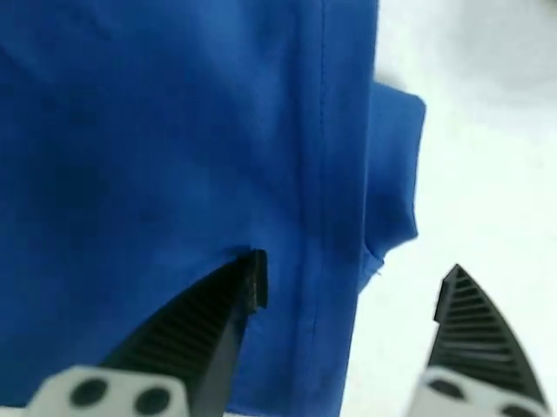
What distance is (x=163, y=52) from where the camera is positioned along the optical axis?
0.114 meters

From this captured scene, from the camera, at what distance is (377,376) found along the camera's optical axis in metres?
0.188

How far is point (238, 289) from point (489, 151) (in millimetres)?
93

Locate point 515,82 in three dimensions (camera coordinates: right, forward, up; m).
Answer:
(0.069, 0.120, 0.039)

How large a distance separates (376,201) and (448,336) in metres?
0.052

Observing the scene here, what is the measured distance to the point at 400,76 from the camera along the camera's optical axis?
0.394 feet

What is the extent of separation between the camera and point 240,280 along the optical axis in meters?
0.114

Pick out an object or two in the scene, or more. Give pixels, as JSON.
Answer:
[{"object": "blue cloth", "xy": [157, 131]}]

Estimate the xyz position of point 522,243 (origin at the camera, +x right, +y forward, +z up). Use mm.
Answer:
(88, 147, -13)

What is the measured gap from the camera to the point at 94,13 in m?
0.109

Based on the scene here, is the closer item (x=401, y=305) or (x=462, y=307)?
(x=462, y=307)

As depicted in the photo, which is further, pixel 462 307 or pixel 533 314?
pixel 533 314

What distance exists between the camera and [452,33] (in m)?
0.114

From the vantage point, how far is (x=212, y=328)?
0.310 feet

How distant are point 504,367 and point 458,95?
0.080m

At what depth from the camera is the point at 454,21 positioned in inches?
4.44

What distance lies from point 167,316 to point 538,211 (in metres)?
0.129
